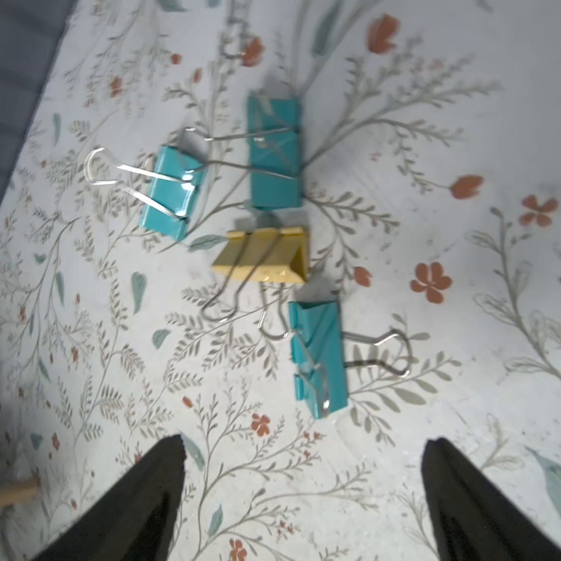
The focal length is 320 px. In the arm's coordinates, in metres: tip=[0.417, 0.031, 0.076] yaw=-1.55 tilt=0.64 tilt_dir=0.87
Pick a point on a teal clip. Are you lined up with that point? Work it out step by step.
Teal clip: at (315, 357)
Going straight down, the gripper lands at: (376, 377)
Offset right in the picture ≈ -0.025 m
Offset up in the picture ≈ 0.011 m
Picture right, in the arm's axes = (cos(yaw), sin(yaw)) = (cos(-1.55), sin(-1.55)) = (0.021, -1.000)
Picture up, in the arm's axes = (-sin(yaw), cos(yaw)) = (1.000, 0.021)
Move = offset right × picture right + offset up × picture up = -0.025 × (0.021, -1.000) + 0.011 × (1.000, 0.021) = (0.010, 0.025) m
Target = tip + move = (0.417, 0.031) + (0.010, 0.025) = (0.427, 0.056) m
Distance to move = √(0.010² + 0.025²) = 0.027 m
Lined up (within 0.02 m)? 0.027 ≥ 0.02, so no
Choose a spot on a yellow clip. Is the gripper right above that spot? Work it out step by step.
Yellow clip: at (265, 262)
Going straight down, the gripper lands at: (376, 377)
Offset right in the picture ≈ -0.051 m
Offset up in the picture ≈ 0.053 m
Picture right, in the arm's axes = (cos(yaw), sin(yaw)) = (cos(-1.55), sin(-1.55)) = (0.021, -1.000)
Picture up, in the arm's axes = (-sin(yaw), cos(yaw)) = (1.000, 0.021)
Move = offset right × picture right + offset up × picture up = -0.051 × (0.021, -1.000) + 0.053 × (1.000, 0.021) = (0.052, 0.052) m
Target = tip + move = (0.417, 0.031) + (0.052, 0.052) = (0.469, 0.083) m
Distance to move = √(0.052² + 0.052²) = 0.074 m
Lined up (within 0.02 m)? 0.074 ≥ 0.02, so no
